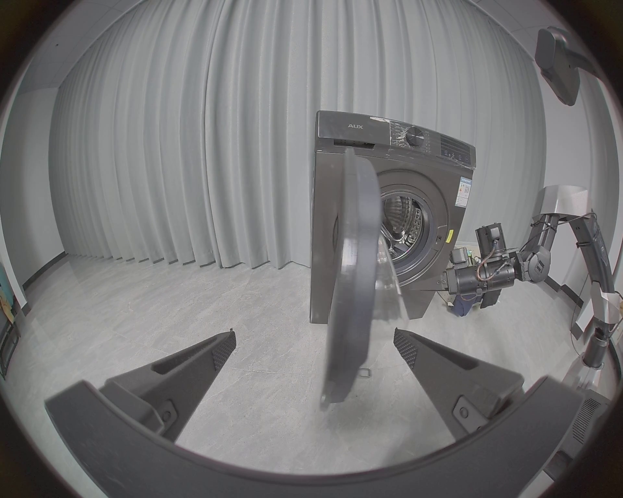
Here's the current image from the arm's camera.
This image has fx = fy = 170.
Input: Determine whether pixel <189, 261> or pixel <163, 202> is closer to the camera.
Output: pixel <163, 202>
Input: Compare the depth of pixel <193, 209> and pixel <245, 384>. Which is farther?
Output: pixel <193, 209>
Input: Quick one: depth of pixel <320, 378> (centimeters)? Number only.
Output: 53.1
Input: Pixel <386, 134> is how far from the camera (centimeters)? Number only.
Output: 40.7
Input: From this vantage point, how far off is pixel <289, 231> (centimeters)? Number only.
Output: 113.1
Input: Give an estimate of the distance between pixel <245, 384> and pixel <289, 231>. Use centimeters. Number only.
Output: 89.5
